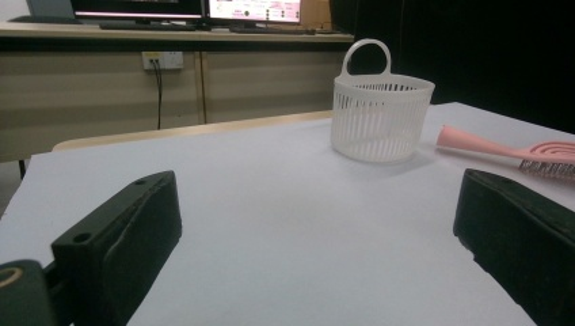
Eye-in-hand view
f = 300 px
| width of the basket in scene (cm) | 12 |
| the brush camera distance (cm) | 35 |
